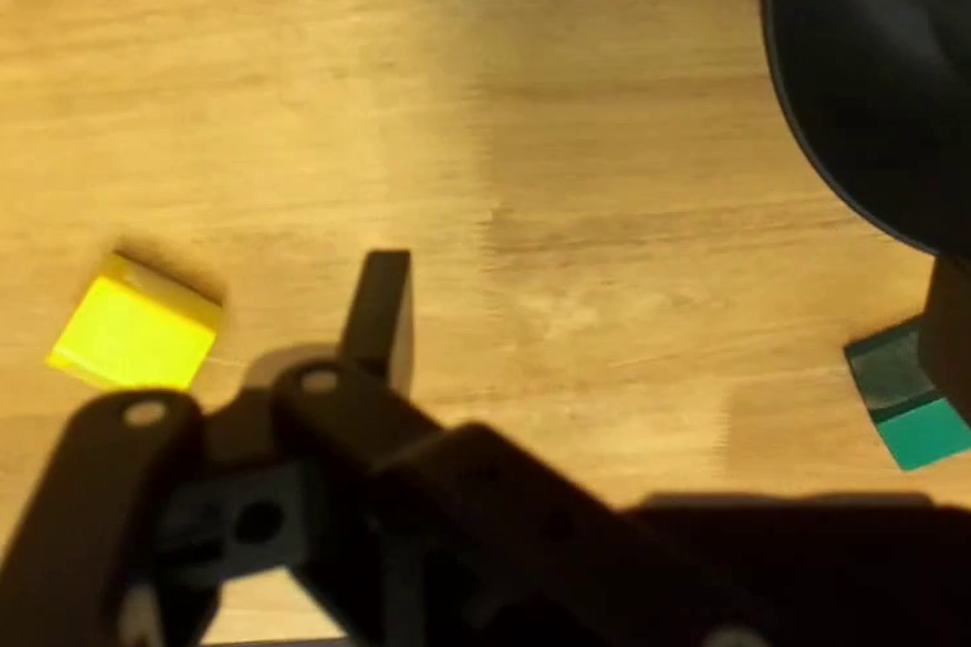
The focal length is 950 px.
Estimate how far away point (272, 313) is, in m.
0.33
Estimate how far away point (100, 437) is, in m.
0.10
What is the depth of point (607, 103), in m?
0.28
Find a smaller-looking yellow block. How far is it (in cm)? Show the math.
Location: (135, 339)
Endpoints: (78, 306), (199, 366)
Size in the image = √((199 - 78)² + (366 - 306)²) = 135 px
Physical size ≈ 4.0 cm
Distance = focal length · physical size / size in the image = 950 · 4.0 / 135 = 28.1 cm
